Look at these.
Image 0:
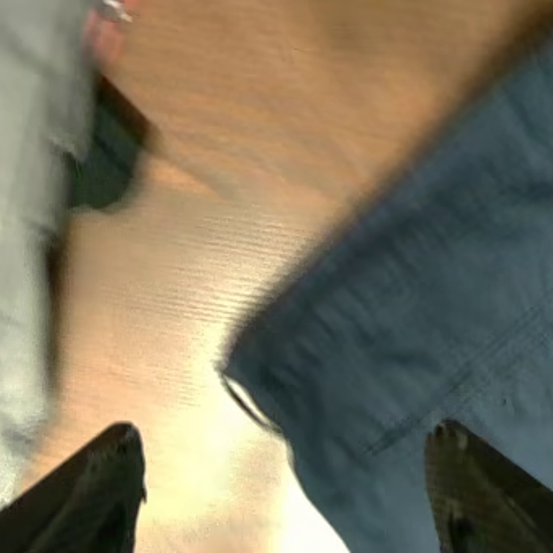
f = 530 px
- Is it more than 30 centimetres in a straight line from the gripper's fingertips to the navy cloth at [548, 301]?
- Nope.
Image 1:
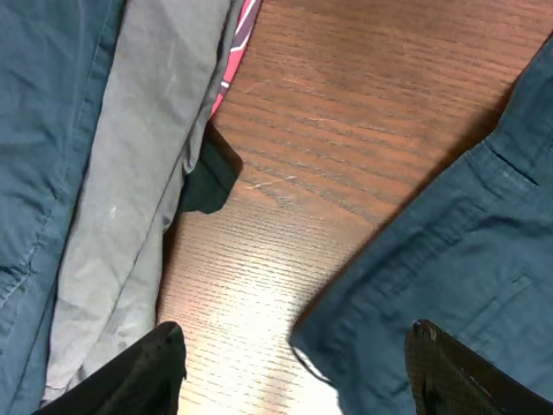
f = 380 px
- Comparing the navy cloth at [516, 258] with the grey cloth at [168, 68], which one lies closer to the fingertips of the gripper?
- The grey cloth.
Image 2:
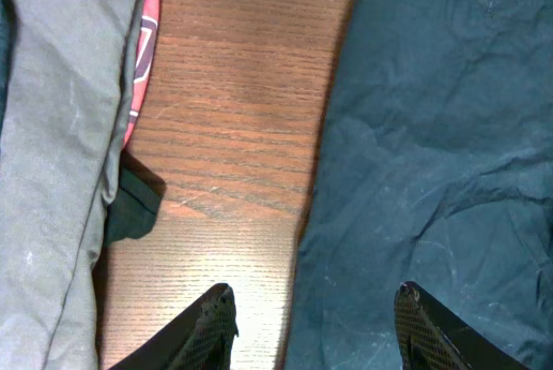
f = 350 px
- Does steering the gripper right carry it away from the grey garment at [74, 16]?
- Yep.
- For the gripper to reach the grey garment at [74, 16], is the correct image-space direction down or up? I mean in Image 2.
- Up.
